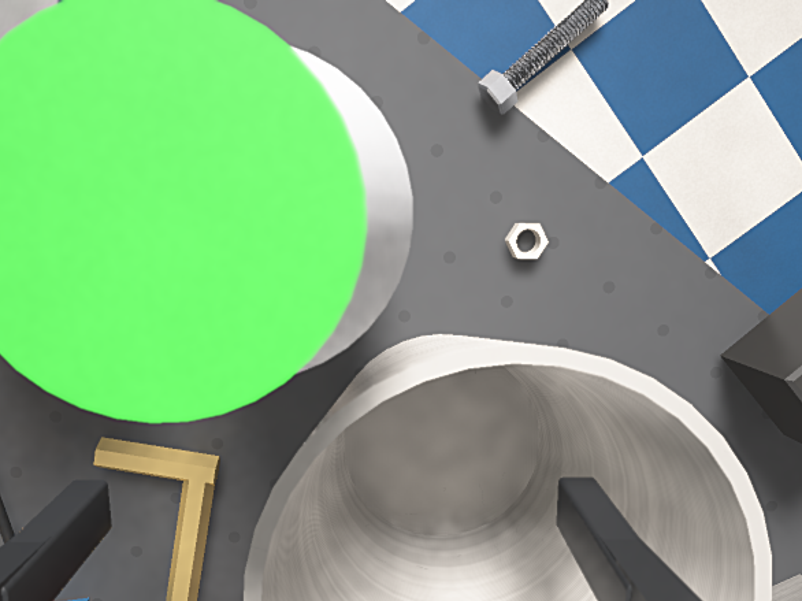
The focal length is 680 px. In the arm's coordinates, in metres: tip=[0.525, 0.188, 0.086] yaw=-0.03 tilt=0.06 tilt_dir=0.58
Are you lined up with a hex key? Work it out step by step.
Hex key: pixel (188, 526)
Where the gripper would land: (335, 441)
Gap right in the image: about -0.043 m
Gap up in the image: about -0.029 m
Image right, in the arm's axes = (cos(yaw), sin(yaw)) = (cos(-0.03), sin(-0.03)) = (1.000, -0.030)
Image up, in the arm's axes = (-sin(yaw), cos(yaw)) = (0.030, 1.000)
Move = gap right * image right + gap up * image up = -0.043 * (1.000, -0.030) + (-0.029) * (0.030, 1.000) = (-0.044, -0.028) m
New position = tip + move = (0.525, 0.188) + (-0.044, -0.028) = (0.481, 0.160) m
Length of the move = sqrt((-0.044)^2 + (-0.028)^2) = 0.052 m
Lined up (within 0.02 m)? 0.052 >= 0.02, so no
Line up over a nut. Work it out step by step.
Nut: pixel (538, 243)
Where the gripper would land: (335, 441)
Gap right in the image: about 0.058 m
Gap up in the image: about 0.051 m
Image right, in the arm's axes = (cos(yaw), sin(yaw)) = (cos(-0.03), sin(-0.03)) = (1.000, -0.030)
Image up, in the arm's axes = (-sin(yaw), cos(yaw)) = (0.030, 1.000)
Move = gap right * image right + gap up * image up = 0.058 * (1.000, -0.030) + 0.051 * (0.030, 1.000) = (0.060, 0.049) m
New position = tip + move = (0.525, 0.188) + (0.060, 0.049) = (0.585, 0.237) m
Length of the move = sqrt(0.060^2 + 0.049^2) = 0.077 m
Lined up before moving (within 0.02 m)? 0.077 >= 0.02, so no
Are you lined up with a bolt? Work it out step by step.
Bolt: pixel (537, 56)
Where the gripper would land: (335, 441)
Gap right in the image: about 0.055 m
Gap up in the image: about 0.100 m
Image right, in the arm's axes = (cos(yaw), sin(yaw)) = (cos(-0.03), sin(-0.03)) = (1.000, -0.030)
Image up, in the arm's axes = (-sin(yaw), cos(yaw)) = (0.030, 1.000)
Move = gap right * image right + gap up * image up = 0.055 * (1.000, -0.030) + 0.100 * (0.030, 1.000) = (0.058, 0.098) m
New position = tip + move = (0.525, 0.188) + (0.058, 0.098) = (0.583, 0.286) m
Length of the move = sqrt(0.058^2 + 0.098^2) = 0.114 m
Lined up (within 0.02 m)? 0.114 >= 0.02, so no
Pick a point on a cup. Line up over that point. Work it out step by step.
Cup: pixel (478, 508)
Where the gripper would land: (335, 441)
Gap right in the image: about 0.042 m
Gap up in the image: about -0.028 m
Image right, in the arm's axes = (cos(yaw), sin(yaw)) = (cos(-0.03), sin(-0.03)) = (1.000, -0.030)
Image up, in the arm's axes = (-sin(yaw), cos(yaw)) = (0.030, 1.000)
Move = gap right * image right + gap up * image up = 0.042 * (1.000, -0.030) + (-0.028) * (0.030, 1.000) = (0.041, -0.029) m
New position = tip + move = (0.525, 0.188) + (0.041, -0.029) = (0.566, 0.159) m
Length of the move = sqrt(0.041^2 + (-0.029)^2) = 0.050 m
Lined up before moving (within 0.02 m)? 0.050 >= 0.02, so no
